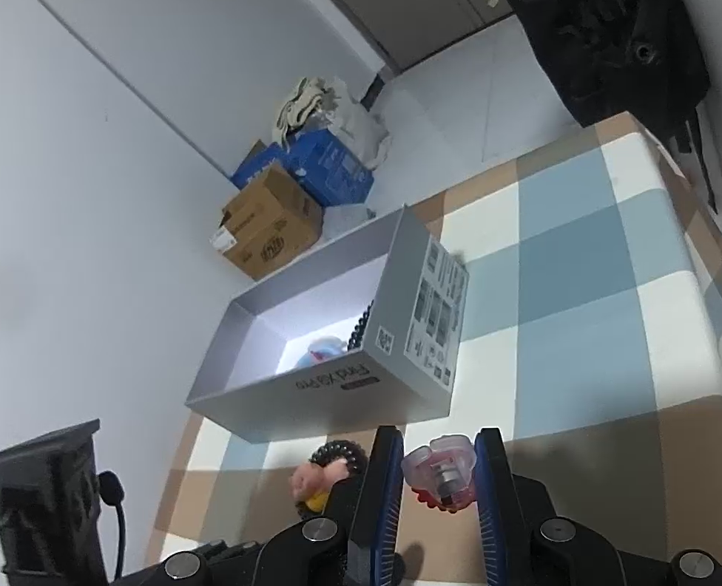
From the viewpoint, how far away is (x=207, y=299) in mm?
1304

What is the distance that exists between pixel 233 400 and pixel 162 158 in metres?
1.275

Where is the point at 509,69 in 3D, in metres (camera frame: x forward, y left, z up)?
(1.532, -0.531, 0.872)

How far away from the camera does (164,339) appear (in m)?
1.171

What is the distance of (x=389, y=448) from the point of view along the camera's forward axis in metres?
0.104

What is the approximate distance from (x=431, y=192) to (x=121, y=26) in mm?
1253

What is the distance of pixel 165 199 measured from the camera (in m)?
1.277

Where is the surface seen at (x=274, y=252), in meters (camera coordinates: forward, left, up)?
(1.296, 0.249, 0.117)

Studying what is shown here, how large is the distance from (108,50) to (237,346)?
4.667 feet

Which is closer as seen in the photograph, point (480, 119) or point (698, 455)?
point (698, 455)

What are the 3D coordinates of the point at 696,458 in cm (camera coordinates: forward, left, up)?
(11.6, -11.2, -5.6)

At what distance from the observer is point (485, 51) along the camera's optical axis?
1.836 m

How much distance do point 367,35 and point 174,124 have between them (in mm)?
1441

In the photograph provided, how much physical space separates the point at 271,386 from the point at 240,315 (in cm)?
13.5

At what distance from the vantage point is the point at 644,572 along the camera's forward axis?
0.057m

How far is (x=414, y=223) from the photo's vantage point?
241mm

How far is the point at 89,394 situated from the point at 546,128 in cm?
136.6

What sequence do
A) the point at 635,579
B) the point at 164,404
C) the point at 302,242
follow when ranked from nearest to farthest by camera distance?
the point at 635,579
the point at 164,404
the point at 302,242

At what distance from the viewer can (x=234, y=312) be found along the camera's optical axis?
0.351 meters

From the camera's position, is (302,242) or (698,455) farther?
(302,242)

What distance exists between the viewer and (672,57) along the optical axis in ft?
1.002

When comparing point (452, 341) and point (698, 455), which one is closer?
point (698, 455)

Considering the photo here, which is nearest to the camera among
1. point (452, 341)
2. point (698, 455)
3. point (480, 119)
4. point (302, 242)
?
point (698, 455)
